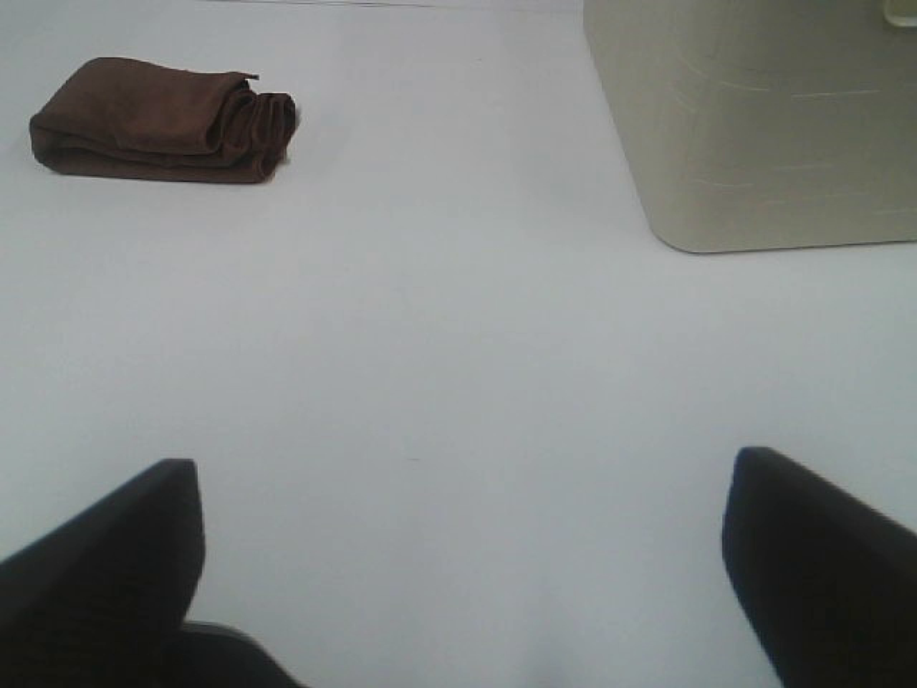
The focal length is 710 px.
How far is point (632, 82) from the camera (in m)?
0.49
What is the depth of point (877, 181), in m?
0.42
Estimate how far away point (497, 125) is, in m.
0.57
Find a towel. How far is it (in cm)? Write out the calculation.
Position in the image: (125, 118)
Opposite edges: (159, 180), (165, 68)
Apparent span = sqrt((165 - 159)**2 + (180 - 68)**2) = 112 px
Actual span ~ 8.6 cm
Distance from the camera = focal length * actual span / apparent span = 710 * 8.6 / 112 = 54.5 cm
